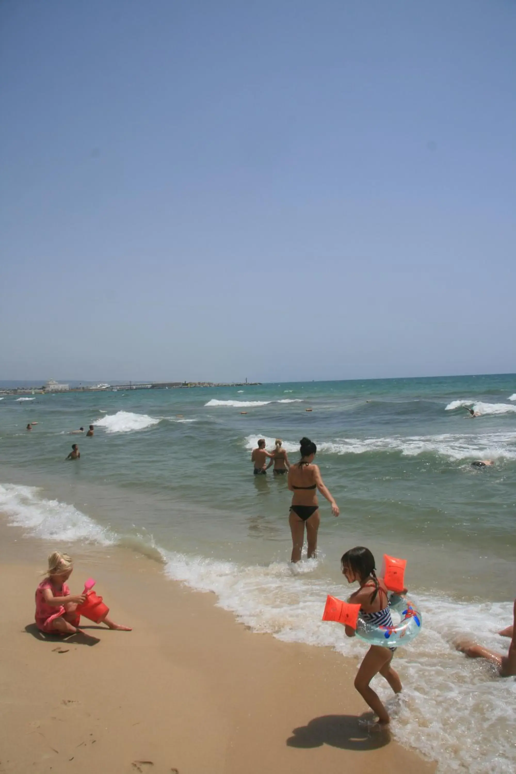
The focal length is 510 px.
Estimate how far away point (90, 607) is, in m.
4.516
